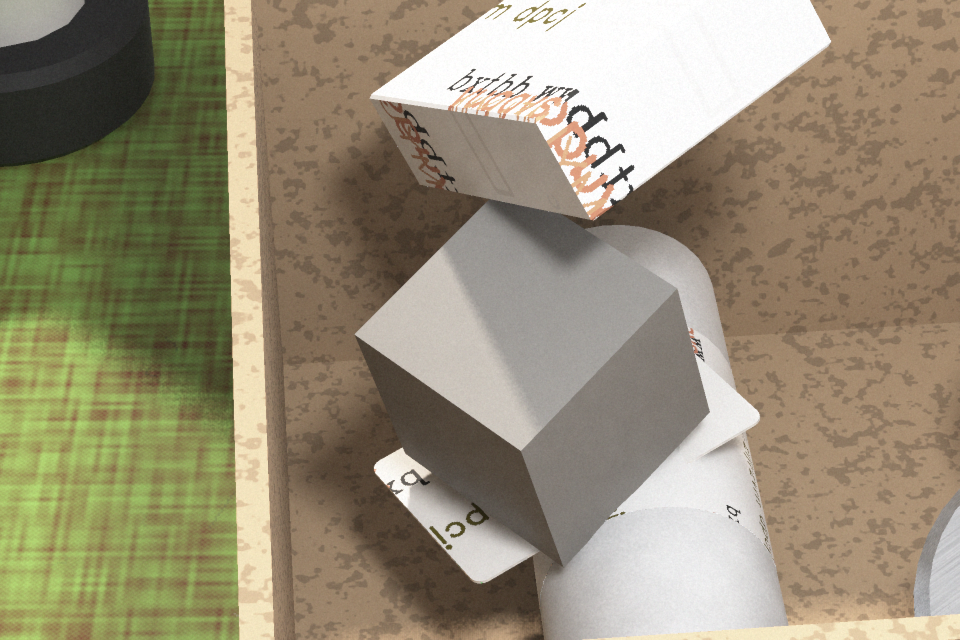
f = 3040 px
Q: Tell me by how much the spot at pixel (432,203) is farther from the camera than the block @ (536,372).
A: 143 mm
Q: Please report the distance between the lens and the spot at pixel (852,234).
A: 869 mm
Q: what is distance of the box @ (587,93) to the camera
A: 681 mm
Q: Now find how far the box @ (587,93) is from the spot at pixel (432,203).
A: 174 mm
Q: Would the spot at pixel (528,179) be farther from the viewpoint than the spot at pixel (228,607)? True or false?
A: False
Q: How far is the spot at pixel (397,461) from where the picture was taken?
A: 777 mm
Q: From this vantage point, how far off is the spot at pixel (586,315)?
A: 714 mm
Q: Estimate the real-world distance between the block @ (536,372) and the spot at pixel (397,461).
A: 81 mm
